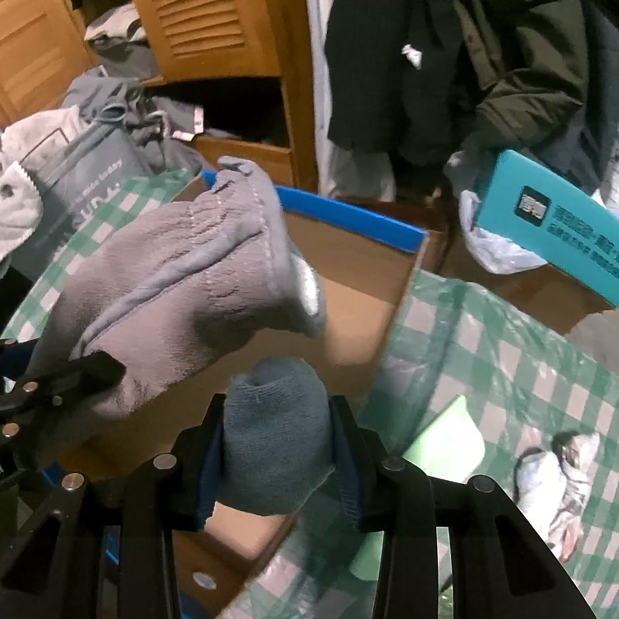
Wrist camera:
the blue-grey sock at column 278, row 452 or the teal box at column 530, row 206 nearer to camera The blue-grey sock
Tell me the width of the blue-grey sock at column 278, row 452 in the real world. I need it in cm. 3.6 cm
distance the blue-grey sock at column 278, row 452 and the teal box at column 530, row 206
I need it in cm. 47.9 cm
